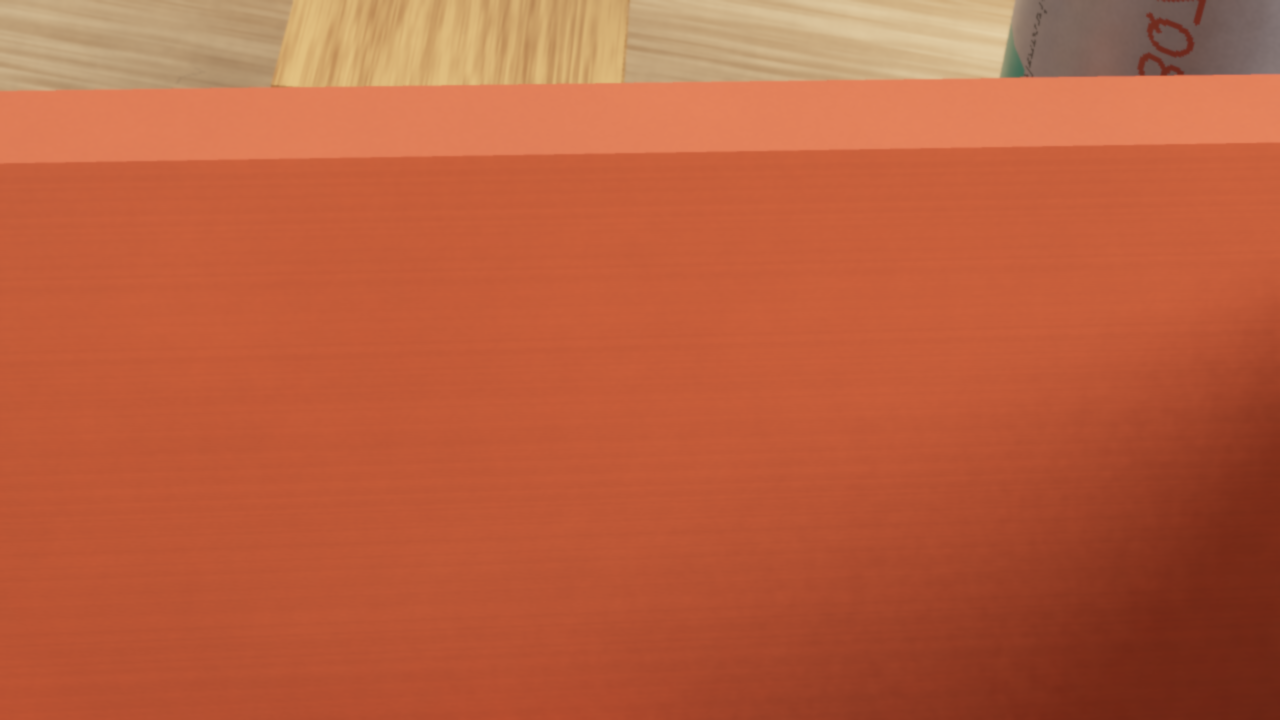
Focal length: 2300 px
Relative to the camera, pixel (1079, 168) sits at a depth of 27.0 centimeters.
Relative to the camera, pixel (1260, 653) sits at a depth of 33.8 centimeters.
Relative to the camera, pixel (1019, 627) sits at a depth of 32.8 centimeters.
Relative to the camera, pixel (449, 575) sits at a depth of 30.8 centimeters.
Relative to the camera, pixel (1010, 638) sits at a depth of 33.0 centimeters.
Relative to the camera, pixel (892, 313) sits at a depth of 28.3 centimeters.
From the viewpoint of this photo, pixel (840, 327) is 28.4 centimeters away.
